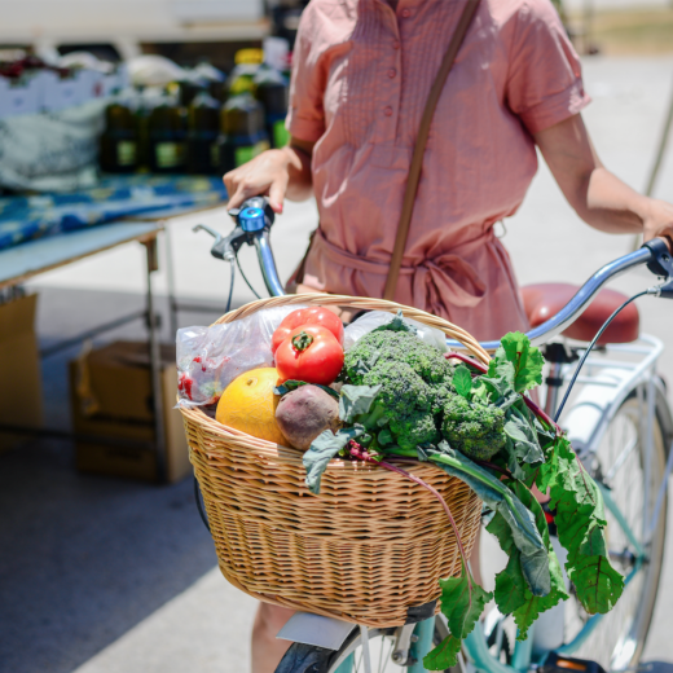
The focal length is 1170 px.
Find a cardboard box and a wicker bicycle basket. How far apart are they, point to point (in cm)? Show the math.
Cardboard box: at (126, 412), depth ≈ 337.3 cm
Wicker bicycle basket: at (334, 527), depth ≈ 134.6 cm
Gap in the image plane ≈ 60.2 cm
Depth gap = 337.3 - 134.6 = 202.7 cm
Straight-line distance = √(gap in the image plane² + depth gap²) = √(60.2² + 202.7²) = 211.5 cm
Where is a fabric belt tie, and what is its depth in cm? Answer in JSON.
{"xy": [426, 273], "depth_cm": 186.5}
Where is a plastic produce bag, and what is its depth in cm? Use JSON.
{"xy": [223, 353], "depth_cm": 146.4}
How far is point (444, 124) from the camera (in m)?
1.812
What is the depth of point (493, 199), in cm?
184.9
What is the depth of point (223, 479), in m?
1.377
